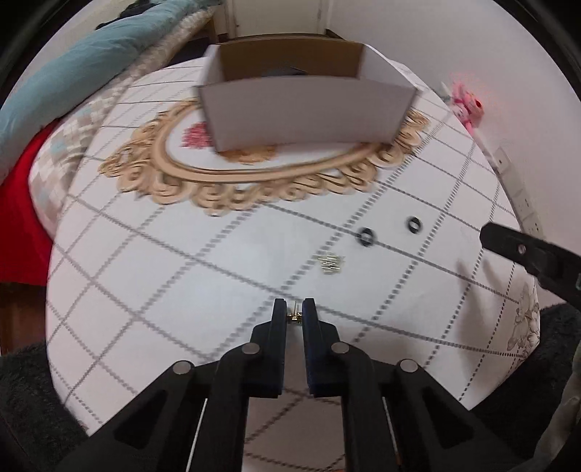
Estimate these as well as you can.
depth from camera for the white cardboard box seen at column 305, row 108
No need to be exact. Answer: 0.15m
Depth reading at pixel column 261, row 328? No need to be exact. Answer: 0.10m
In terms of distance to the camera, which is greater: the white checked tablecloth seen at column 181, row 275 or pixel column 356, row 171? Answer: Pixel column 356, row 171
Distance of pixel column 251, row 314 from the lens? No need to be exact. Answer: 0.13m
